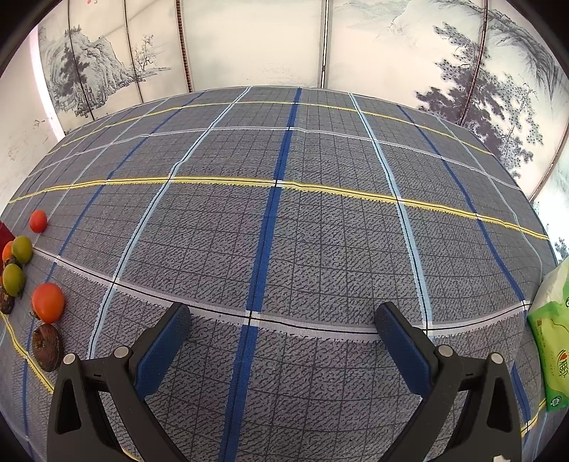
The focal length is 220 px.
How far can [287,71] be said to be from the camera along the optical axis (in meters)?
0.574

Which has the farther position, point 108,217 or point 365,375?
point 108,217

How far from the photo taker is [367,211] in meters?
0.157

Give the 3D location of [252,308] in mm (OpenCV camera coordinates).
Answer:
(-17, 36, 114)

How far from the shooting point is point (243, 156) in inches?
7.91

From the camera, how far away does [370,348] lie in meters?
0.099

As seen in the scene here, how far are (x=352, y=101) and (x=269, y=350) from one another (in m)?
0.401

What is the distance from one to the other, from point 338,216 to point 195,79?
2.728ft

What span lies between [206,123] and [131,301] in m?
0.250

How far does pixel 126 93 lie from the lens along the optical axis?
767mm

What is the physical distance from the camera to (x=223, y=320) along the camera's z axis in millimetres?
109

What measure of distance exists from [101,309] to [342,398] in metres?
0.159

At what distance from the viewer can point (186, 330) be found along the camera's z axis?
100 mm

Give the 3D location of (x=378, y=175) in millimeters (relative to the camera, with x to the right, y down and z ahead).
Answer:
(89, -62, 185)

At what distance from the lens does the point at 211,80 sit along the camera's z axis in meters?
0.612

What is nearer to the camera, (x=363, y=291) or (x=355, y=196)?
(x=363, y=291)

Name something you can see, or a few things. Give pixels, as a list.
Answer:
- green packet (551, 330)

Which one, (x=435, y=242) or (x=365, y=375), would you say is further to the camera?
(x=435, y=242)
